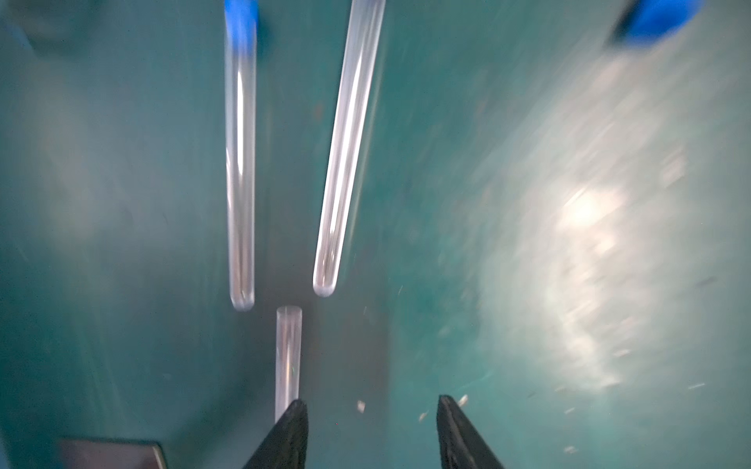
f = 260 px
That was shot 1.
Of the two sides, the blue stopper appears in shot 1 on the right.
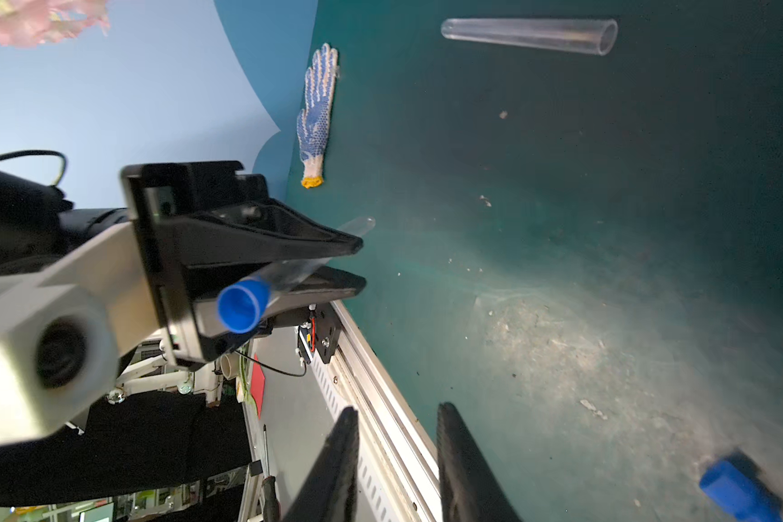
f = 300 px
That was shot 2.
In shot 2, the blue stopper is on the left.
